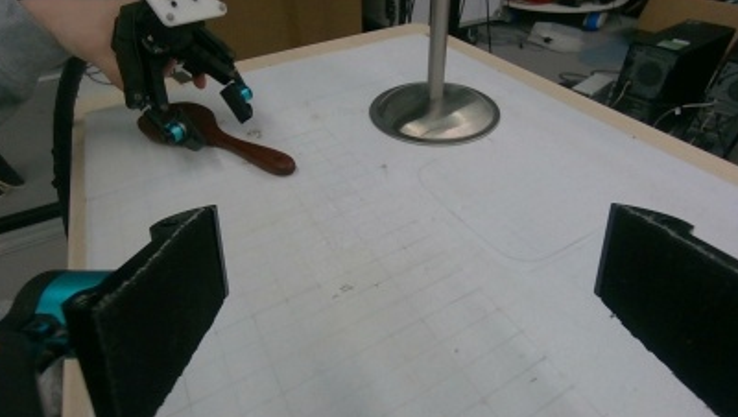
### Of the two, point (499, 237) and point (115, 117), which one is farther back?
point (115, 117)

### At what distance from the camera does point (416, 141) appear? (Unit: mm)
roughly 412 mm

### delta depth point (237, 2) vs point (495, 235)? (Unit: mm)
roughly 1486 mm

